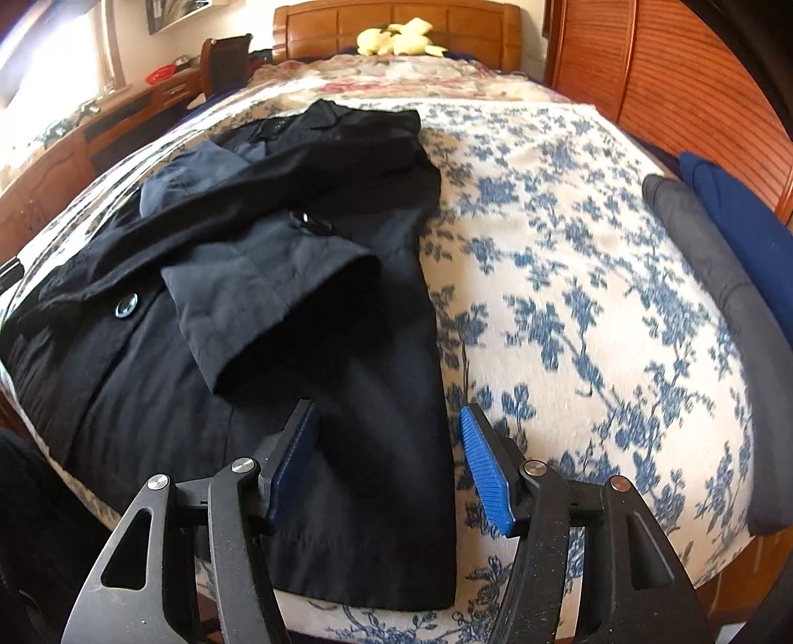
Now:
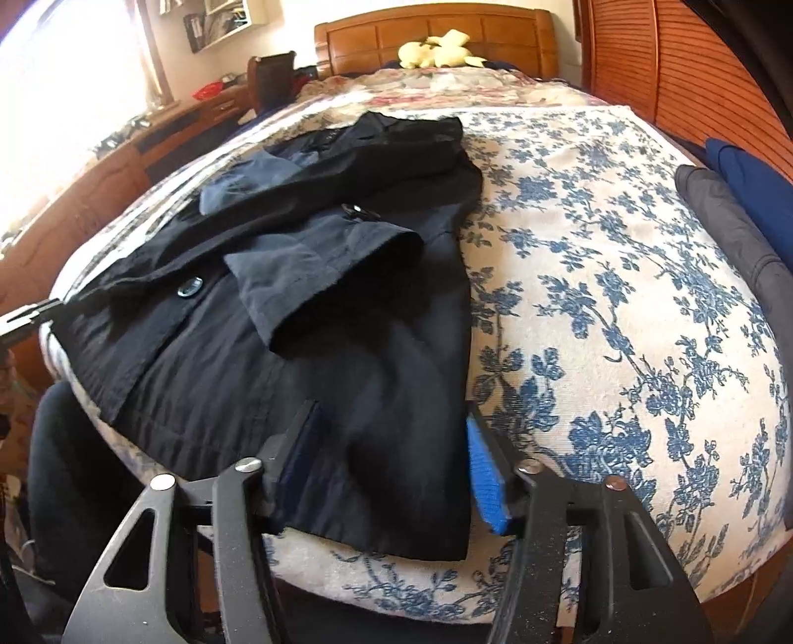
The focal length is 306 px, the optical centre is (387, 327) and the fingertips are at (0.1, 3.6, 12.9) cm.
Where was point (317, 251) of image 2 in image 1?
[262, 270]
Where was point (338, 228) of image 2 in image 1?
[285, 240]
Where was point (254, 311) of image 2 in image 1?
[194, 347]
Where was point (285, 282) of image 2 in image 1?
[228, 315]
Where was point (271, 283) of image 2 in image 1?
[212, 312]
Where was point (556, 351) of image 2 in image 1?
[527, 387]
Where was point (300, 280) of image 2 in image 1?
[244, 311]
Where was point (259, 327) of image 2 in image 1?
[202, 367]
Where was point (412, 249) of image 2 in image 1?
[368, 272]
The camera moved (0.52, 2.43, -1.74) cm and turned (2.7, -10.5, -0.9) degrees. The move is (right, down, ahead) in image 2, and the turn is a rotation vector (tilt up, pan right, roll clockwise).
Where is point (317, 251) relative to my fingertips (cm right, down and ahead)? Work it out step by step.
Match in image 1: (262, 270)
Lens distortion: small
With the camera's turn undone = (262, 270) rotated by (-2.7, 10.5, 0.9) degrees = (325, 286)
Disparity in y = 286 - 251 = 35 px
Pixels from centre = 286 - 327 = -41 px
Depth = (focal length * move down - pixels from centre * move ahead) / disparity = (306 * 2.43 - (-41) * (-1.74)) / 35 = (743.58 - 71.34) / 35 = 672.24 / 35 = 19.2 cm
Right of the camera ~ -4.6 cm
Down from the camera ~ -5.0 cm
From the fingertips = (right, down, depth) - fingertips = (-4.6, -5.0, 19.2) - (0.1, 3.6, 12.9) = (-4.7, -8.6, 6.3) cm
Between the fingers? no
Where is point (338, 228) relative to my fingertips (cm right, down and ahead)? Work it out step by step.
Match in image 1: (285, 240)
Lens distortion: small
With the camera's turn undone = (285, 240) rotated by (-2.7, 10.5, 0.9) degrees = (346, 258)
Disparity in y = 258 - 228 = 30 px
Pixels from centre = 258 - 327 = -69 px
Depth = (focal length * move down - pixels from centre * move ahead) / disparity = (306 * 2.43 - (-69) * (-1.74)) / 30 = (743.58 - 120.06) / 30 = 623.52 / 30 = 20.8 cm
Right of the camera ~ -3.5 cm
Down from the camera ~ -7.1 cm
From the fingertips = (right, down, depth) - fingertips = (-3.5, -7.1, 20.8) - (0.1, 3.6, 12.9) = (-3.6, -10.7, 7.9) cm
Between the fingers? no
